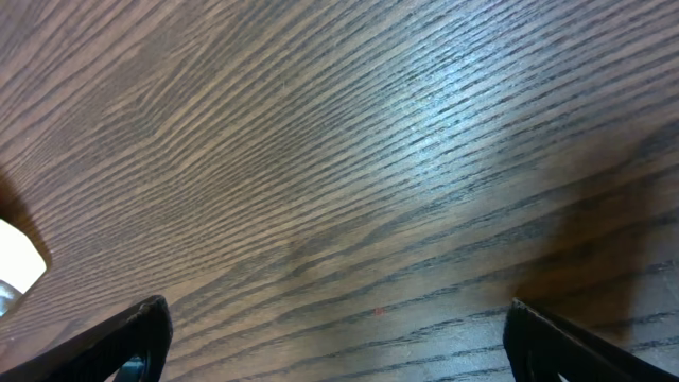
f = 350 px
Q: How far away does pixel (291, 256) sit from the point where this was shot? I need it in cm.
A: 14
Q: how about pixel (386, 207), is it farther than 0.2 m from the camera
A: nope
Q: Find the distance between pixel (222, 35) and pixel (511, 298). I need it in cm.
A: 14
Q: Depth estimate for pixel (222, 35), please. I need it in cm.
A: 14
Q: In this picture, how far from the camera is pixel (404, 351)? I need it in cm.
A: 12
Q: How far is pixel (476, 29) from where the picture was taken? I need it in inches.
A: 4
